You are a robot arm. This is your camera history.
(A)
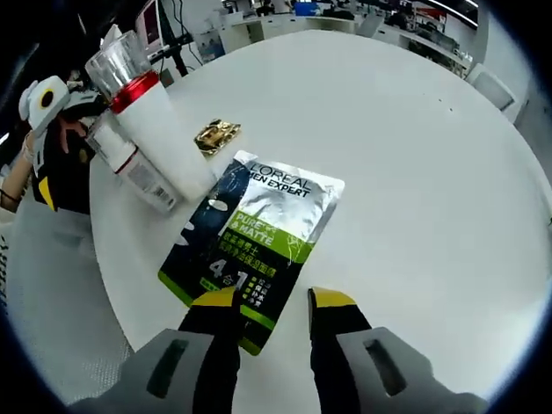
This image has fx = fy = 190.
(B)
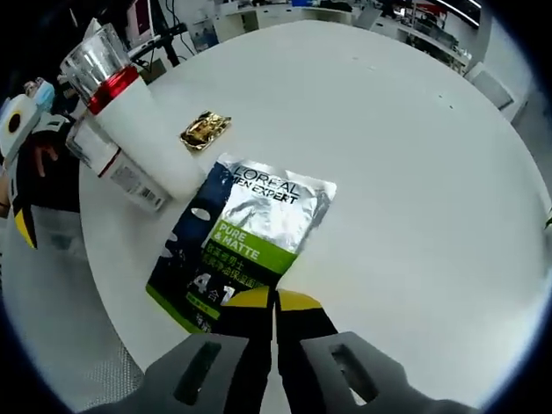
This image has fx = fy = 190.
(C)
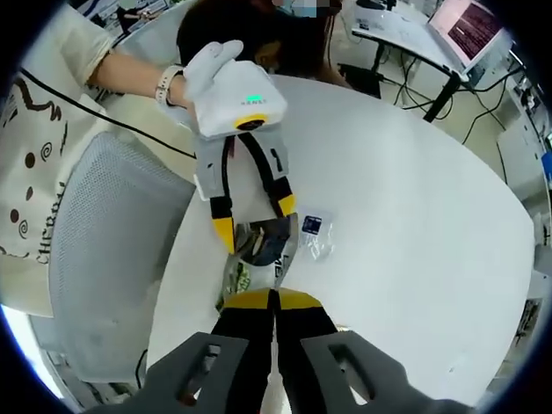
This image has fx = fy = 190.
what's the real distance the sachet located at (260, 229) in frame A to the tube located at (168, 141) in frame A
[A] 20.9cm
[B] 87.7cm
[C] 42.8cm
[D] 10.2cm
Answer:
[D] 10.2cm
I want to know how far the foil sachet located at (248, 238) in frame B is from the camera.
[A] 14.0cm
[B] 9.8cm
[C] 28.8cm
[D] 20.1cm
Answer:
[A] 14.0cm
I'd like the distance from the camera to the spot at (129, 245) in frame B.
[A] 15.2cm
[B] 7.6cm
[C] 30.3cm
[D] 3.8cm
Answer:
[A] 15.2cm
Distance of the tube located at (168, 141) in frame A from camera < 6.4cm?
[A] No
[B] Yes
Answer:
[A] No
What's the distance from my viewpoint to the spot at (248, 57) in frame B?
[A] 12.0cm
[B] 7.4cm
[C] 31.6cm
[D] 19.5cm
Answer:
[C] 31.6cm
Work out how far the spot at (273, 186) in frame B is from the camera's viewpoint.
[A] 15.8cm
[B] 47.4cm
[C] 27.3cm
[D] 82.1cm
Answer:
[A] 15.8cm
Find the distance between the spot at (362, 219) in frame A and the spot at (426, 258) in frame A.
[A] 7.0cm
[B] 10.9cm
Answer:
[A] 7.0cm
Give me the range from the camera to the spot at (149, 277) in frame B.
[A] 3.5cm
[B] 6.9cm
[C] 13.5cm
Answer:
[C] 13.5cm
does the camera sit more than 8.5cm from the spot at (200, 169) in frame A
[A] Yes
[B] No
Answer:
[A] Yes
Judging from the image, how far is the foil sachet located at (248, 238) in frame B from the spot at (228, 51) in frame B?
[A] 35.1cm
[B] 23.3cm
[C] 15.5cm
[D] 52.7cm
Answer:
[D] 52.7cm
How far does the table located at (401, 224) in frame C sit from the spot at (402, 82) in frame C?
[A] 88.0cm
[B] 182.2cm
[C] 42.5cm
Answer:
[B] 182.2cm
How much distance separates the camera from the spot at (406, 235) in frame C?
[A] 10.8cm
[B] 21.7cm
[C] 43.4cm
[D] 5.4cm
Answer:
[B] 21.7cm
